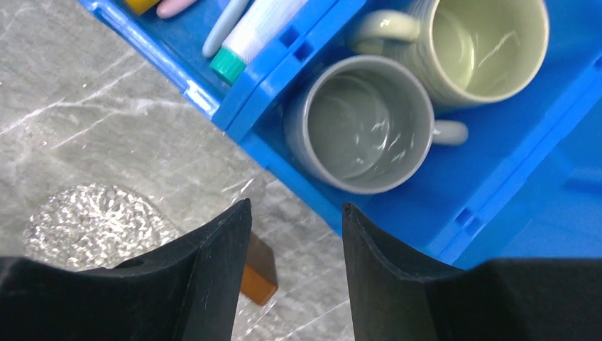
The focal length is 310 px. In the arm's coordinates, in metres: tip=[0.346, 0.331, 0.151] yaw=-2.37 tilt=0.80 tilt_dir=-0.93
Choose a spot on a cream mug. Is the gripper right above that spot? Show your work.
Cream mug: at (483, 42)
Where the gripper would land: (284, 184)
Offset right in the picture ~ 0.173 m
Offset up in the picture ~ 0.118 m
Picture right, in the arm's axes = (cos(yaw), sin(yaw)) = (cos(-2.37), sin(-2.37)) = (-0.717, -0.697)
Picture up, in the arm's axes = (-sin(yaw), cos(yaw)) = (0.697, -0.717)
Move = offset right * picture right + offset up * picture up = 0.173 * (-0.717, -0.697) + 0.118 * (0.697, -0.717) = (-0.042, -0.205) m
Target = tip + move = (0.346, 0.331) + (-0.042, -0.205) = (0.304, 0.126) m
Distance to move = sqrt((-0.042)**2 + (-0.205)**2) = 0.209 m
Lined up (within 0.02 m)? 0.209 >= 0.02, so no
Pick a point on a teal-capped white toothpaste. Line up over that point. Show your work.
Teal-capped white toothpaste: at (259, 32)
Where the gripper would land: (284, 184)
Offset right in the picture ~ -0.019 m
Offset up in the picture ~ 0.117 m
Picture right, in the arm's axes = (cos(yaw), sin(yaw)) = (cos(-2.37), sin(-2.37)) = (-0.717, -0.697)
Picture up, in the arm's axes = (-sin(yaw), cos(yaw)) = (0.697, -0.717)
Move = offset right * picture right + offset up * picture up = -0.019 * (-0.717, -0.697) + 0.117 * (0.697, -0.717) = (0.095, -0.071) m
Target = tip + move = (0.346, 0.331) + (0.095, -0.071) = (0.441, 0.260) m
Distance to move = sqrt(0.095**2 + (-0.071)**2) = 0.119 m
Lined up to begin with (within 0.02 m)? 0.119 >= 0.02, so no
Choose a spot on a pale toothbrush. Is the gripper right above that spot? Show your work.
Pale toothbrush: at (223, 25)
Where the gripper would land: (284, 184)
Offset right in the picture ~ -0.047 m
Offset up in the picture ~ 0.128 m
Picture right, in the arm's axes = (cos(yaw), sin(yaw)) = (cos(-2.37), sin(-2.37)) = (-0.717, -0.697)
Picture up, in the arm's axes = (-sin(yaw), cos(yaw)) = (0.697, -0.717)
Move = offset right * picture right + offset up * picture up = -0.047 * (-0.717, -0.697) + 0.128 * (0.697, -0.717) = (0.123, -0.059) m
Target = tip + move = (0.346, 0.331) + (0.123, -0.059) = (0.469, 0.272) m
Distance to move = sqrt(0.123**2 + (-0.059)**2) = 0.136 m
Lined up (within 0.02 m)? 0.136 >= 0.02, so no
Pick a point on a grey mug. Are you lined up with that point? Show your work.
Grey mug: at (358, 124)
Where the gripper would land: (284, 184)
Offset right in the picture ~ 0.073 m
Offset up in the picture ~ 0.049 m
Picture right, in the arm's axes = (cos(yaw), sin(yaw)) = (cos(-2.37), sin(-2.37)) = (-0.717, -0.697)
Picture up, in the arm's axes = (-sin(yaw), cos(yaw)) = (0.697, -0.717)
Move = offset right * picture right + offset up * picture up = 0.073 * (-0.717, -0.697) + 0.049 * (0.697, -0.717) = (-0.018, -0.086) m
Target = tip + move = (0.346, 0.331) + (-0.018, -0.086) = (0.328, 0.245) m
Distance to move = sqrt((-0.018)**2 + (-0.086)**2) = 0.088 m
Lined up (within 0.02 m)? 0.088 >= 0.02, so no
